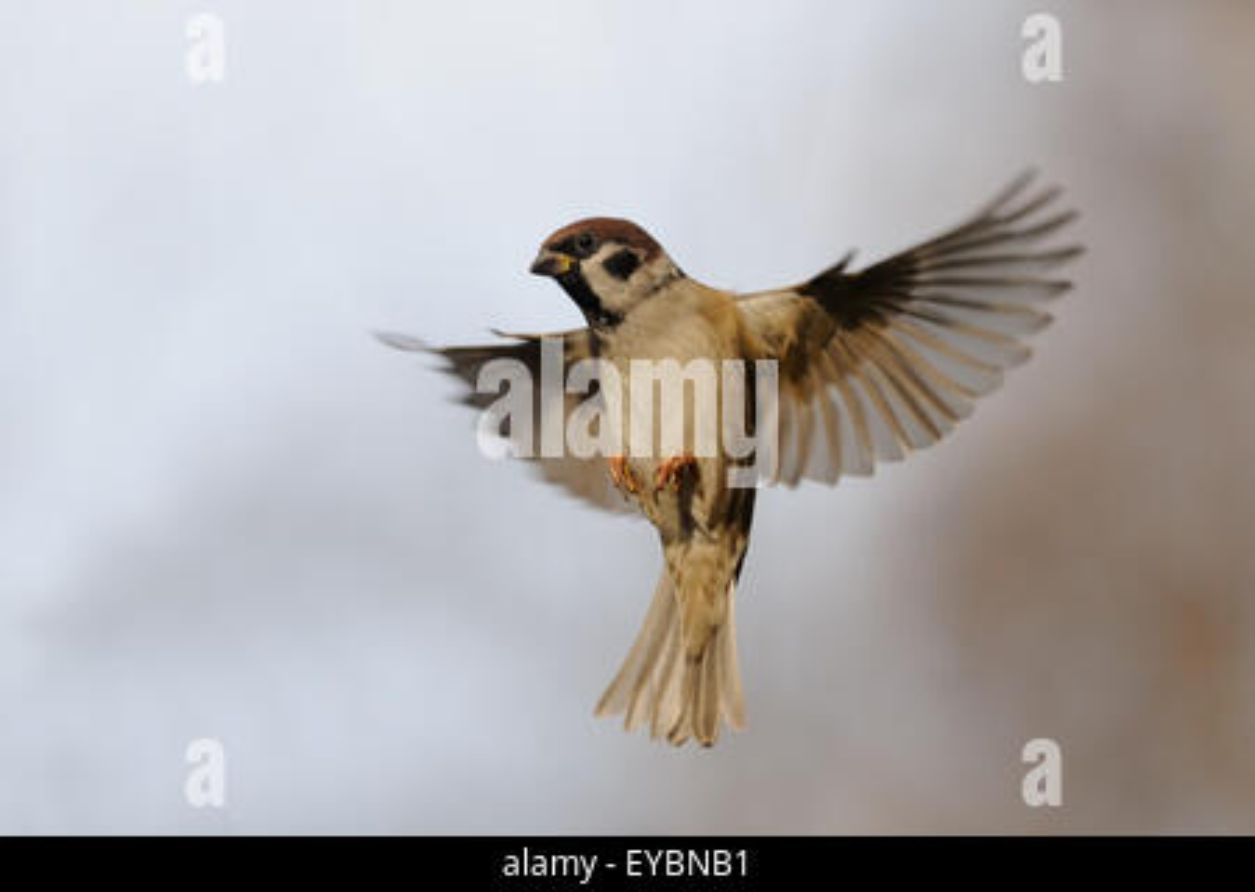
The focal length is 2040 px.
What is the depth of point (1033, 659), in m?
0.636
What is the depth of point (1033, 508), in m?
0.637
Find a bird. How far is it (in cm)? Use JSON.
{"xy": [826, 405], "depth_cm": 46.4}
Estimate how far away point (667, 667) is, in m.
0.481
